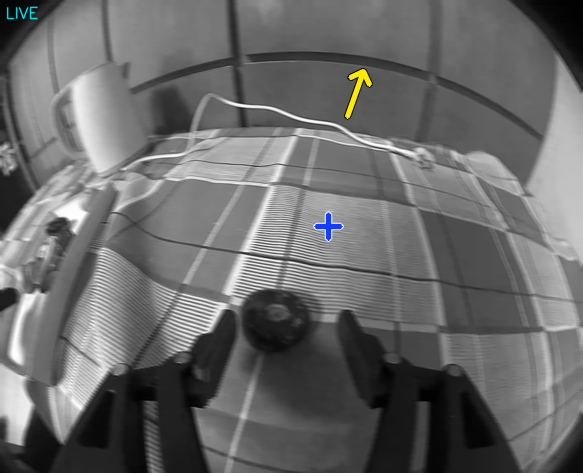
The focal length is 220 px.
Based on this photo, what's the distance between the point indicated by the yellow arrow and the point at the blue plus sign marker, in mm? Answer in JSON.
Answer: {"result_mm": 339}
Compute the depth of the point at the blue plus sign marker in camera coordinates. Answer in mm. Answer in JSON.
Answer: {"result_mm": 213}
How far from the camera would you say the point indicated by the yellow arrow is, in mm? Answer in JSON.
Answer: {"result_mm": 294}
